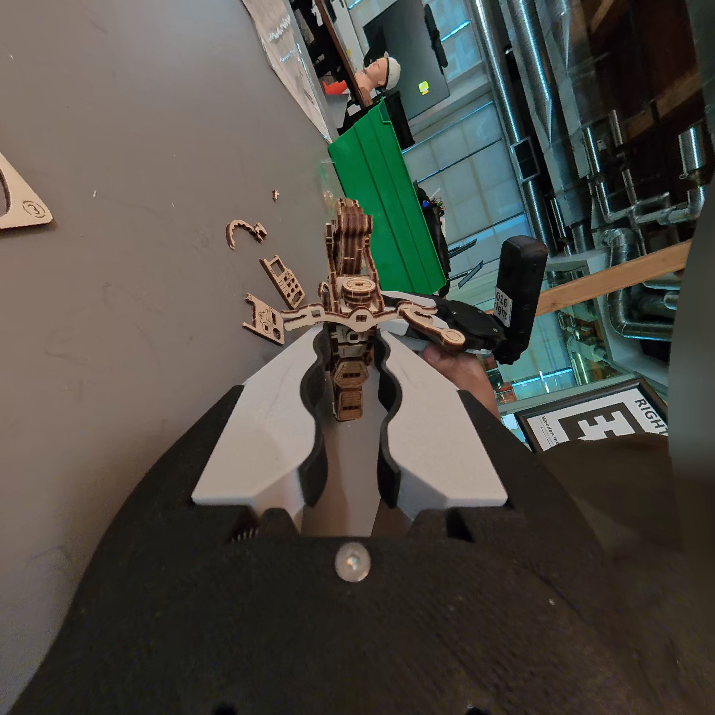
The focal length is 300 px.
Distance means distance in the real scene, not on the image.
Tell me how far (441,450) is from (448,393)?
0.023 meters

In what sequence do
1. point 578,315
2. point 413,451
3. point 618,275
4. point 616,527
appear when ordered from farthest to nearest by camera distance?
1. point 578,315
2. point 618,275
3. point 616,527
4. point 413,451

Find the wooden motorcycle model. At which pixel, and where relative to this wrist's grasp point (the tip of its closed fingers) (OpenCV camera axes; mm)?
[350,294], offset (-3, -11, -32)

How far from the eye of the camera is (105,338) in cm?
9.4

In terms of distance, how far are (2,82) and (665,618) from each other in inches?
14.47

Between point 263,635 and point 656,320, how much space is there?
14.759 feet

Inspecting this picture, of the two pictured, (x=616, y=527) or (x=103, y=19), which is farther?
(x=616, y=527)

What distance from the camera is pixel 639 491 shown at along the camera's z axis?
9.60 inches

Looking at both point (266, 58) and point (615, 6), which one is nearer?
point (266, 58)

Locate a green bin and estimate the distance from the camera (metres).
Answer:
(383, 216), 0.470 metres

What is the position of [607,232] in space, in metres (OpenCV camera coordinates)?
(2.812, -1.407, 3.369)

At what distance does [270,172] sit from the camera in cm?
24.9

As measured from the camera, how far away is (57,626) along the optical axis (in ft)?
0.218

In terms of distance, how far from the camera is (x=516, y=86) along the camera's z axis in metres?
4.977

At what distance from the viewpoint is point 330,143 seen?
1.546 feet

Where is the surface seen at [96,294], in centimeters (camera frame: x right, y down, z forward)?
(-8.3, -2.0, 9.5)

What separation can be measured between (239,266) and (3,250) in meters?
0.097

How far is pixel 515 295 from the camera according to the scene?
276 mm

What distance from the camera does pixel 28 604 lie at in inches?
2.50
